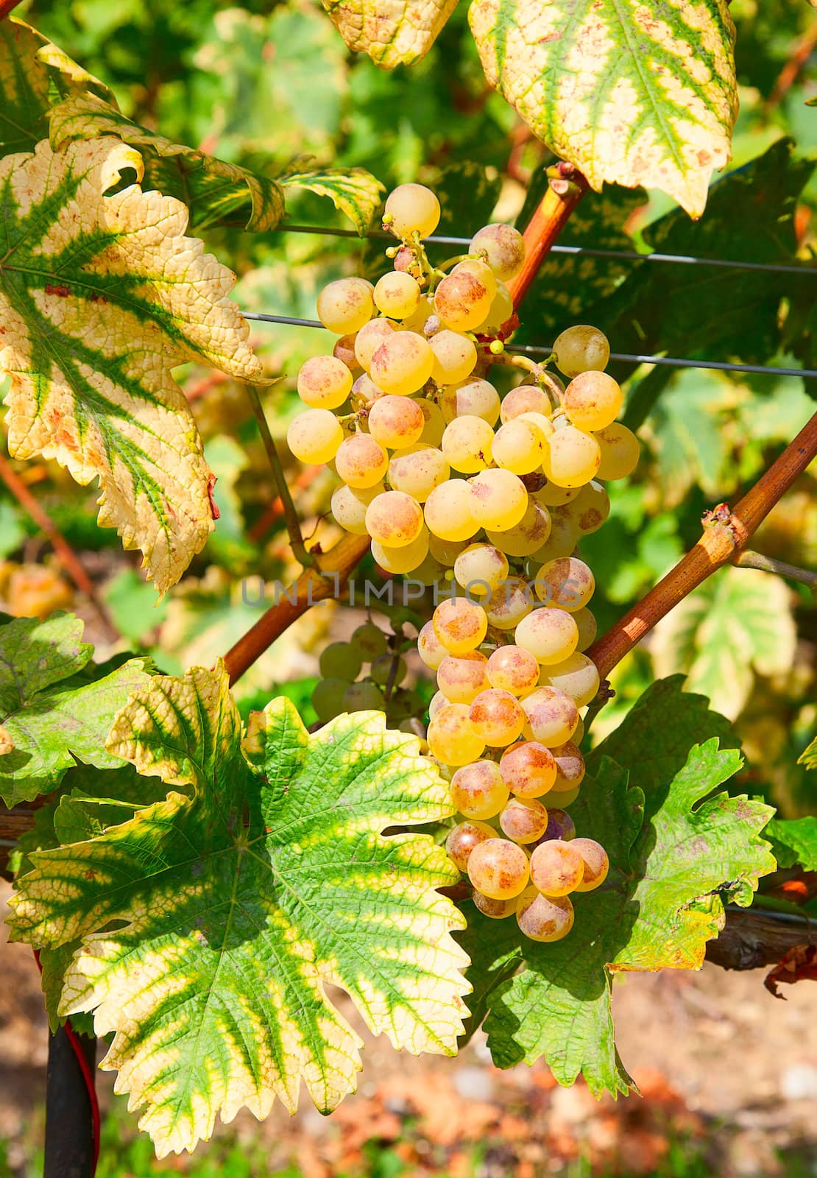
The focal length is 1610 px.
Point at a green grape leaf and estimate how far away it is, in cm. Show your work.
Location: (252, 908)
Edges: (157, 1148), (341, 718)
Span in pixels = √((341 − 157)² + (1148 − 718)²) = 468 px
Physical span ≈ 11.9 cm
Depth = focal length × physical span ÷ span in pixels = 1610 × 11.9 ÷ 468 = 40.9 cm
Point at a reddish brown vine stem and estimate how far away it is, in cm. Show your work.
Location: (358, 545)
Edges: (235, 680), (581, 178)
Span in pixels = √((581 − 235)² + (680 − 178)²) = 610 px
Physical span ≈ 17.9 cm
Depth = focal length × physical span ÷ span in pixels = 1610 × 17.9 ÷ 610 = 47.2 cm
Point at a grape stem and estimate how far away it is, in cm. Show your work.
Location: (282, 484)
Edges: (251, 386), (308, 567)
Span in pixels = √((308 − 251)² + (567 − 386)²) = 190 px
Physical span ≈ 5.7 cm
Depth = focal length × physical span ÷ span in pixels = 1610 × 5.7 ÷ 190 = 48.3 cm
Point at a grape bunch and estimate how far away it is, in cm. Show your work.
Location: (475, 537)
Edges: (416, 184), (552, 938)
Span in pixels = √((552 − 416)² + (938 − 184)²) = 766 px
Physical span ≈ 20.0 cm
Depth = focal length × physical span ÷ span in pixels = 1610 × 20.0 ÷ 766 = 42.0 cm
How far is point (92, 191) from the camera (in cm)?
40.8
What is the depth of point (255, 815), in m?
0.429
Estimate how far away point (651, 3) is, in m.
0.393
